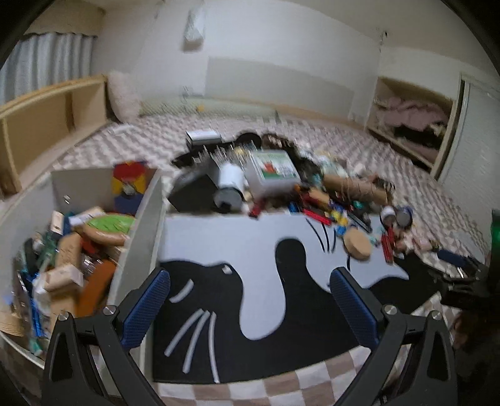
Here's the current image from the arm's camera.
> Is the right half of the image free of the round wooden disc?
No.
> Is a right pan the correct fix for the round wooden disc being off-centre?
Yes.
